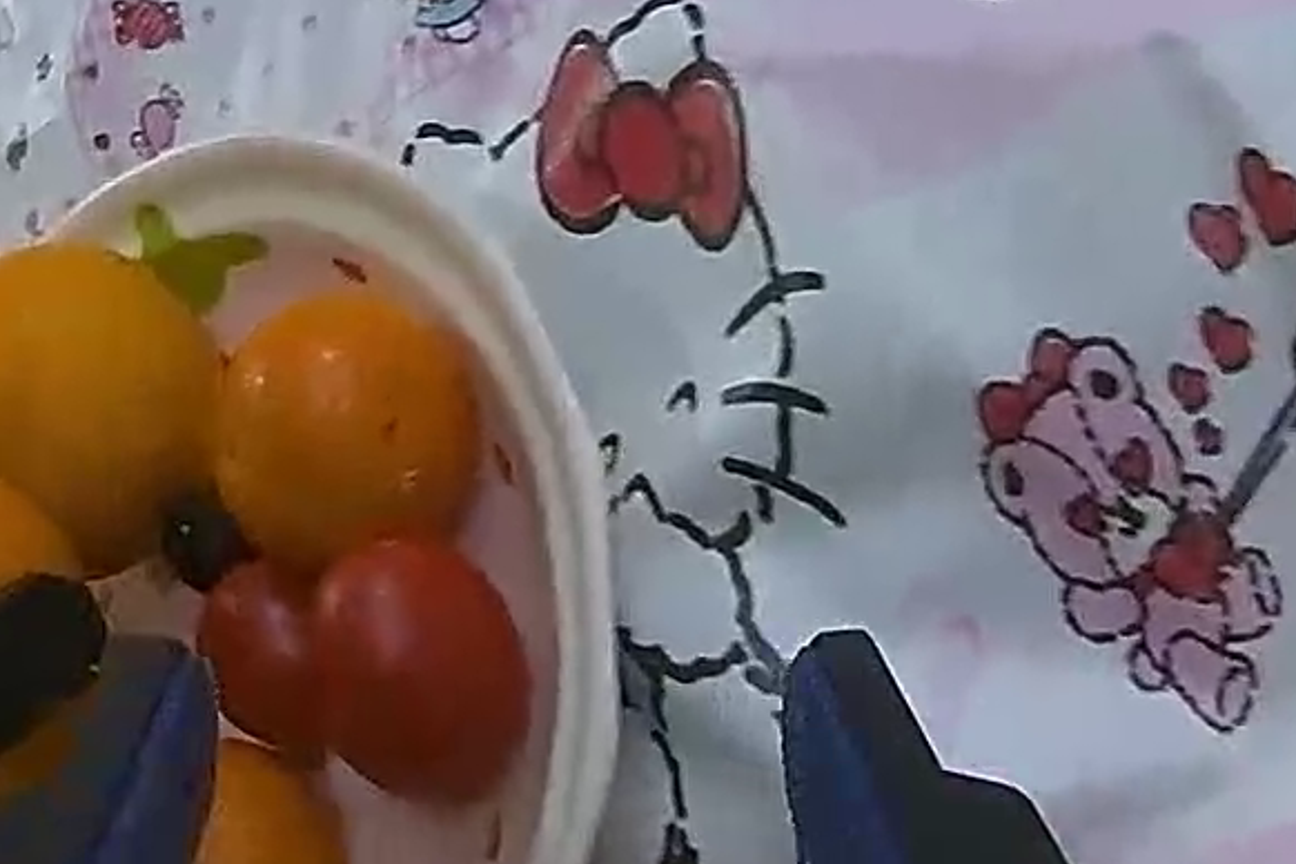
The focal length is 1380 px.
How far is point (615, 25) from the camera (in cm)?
20.9
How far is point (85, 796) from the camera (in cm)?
9.4
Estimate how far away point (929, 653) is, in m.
0.164
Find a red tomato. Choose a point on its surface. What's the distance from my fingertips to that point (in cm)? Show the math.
Where the fingertips would meet: at (504, 702), depth ~ 12.9 cm
Red tomato: at (417, 653), depth ~ 18.8 cm
Forward = object depth - fingertip depth = 18.8 - 12.9 = 5.9 cm
Right of the fingertips ~ -1.2 cm
Down from the fingertips ~ 0.9 cm
Total distance = sqrt(forward**2 + right**2 + down**2) = sqrt(5.9**2 + (-1.2)**2 + 0.9**2) = 6.1 cm
